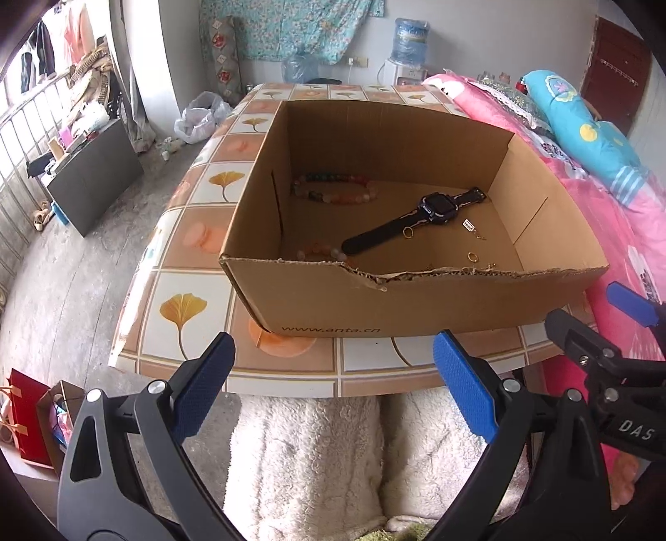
The point at <297, 378> vs the point at <424, 102>, which is nearer the lens? Looks like the point at <297, 378>.
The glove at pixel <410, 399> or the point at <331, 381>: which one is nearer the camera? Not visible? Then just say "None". None
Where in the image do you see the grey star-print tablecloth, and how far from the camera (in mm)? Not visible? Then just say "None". None
Is the point at <433, 88> more remote from the camera than the matt corrugated cardboard box at pixel <411, 299>? Not visible? Then just say "None". Yep.
